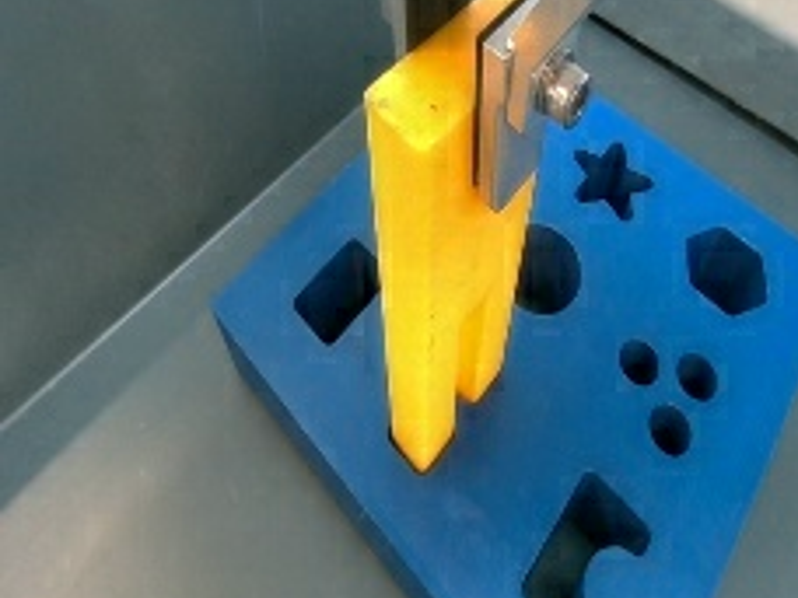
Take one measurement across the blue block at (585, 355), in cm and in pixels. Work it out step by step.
Physical size ~ 23.2 cm
Opposite edges: (387, 553), (741, 200)
Apparent size = sqrt((741 - 387)**2 + (553 - 200)**2) = 500 px
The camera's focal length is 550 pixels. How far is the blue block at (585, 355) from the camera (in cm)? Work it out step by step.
Distance = focal length * physical size / apparent size = 550 * 23.2 / 500 = 25.5 cm
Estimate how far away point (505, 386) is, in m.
0.25
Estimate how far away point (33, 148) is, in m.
0.26
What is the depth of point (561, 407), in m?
0.24
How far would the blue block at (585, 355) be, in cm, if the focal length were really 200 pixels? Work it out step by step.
Distance = focal length * physical size / apparent size = 200 * 23.2 / 500 = 9.3 cm
